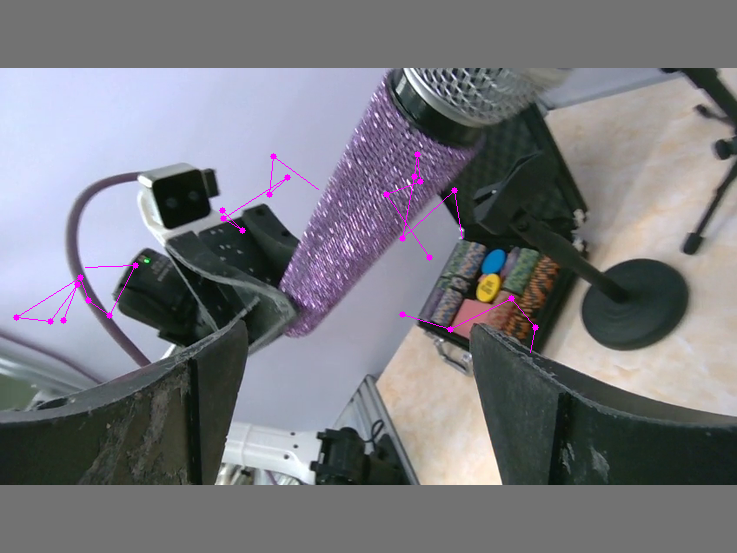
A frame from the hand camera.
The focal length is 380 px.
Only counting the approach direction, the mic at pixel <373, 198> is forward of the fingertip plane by 49 millimetres.
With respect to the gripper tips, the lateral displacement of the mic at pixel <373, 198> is 6 millimetres to the right.
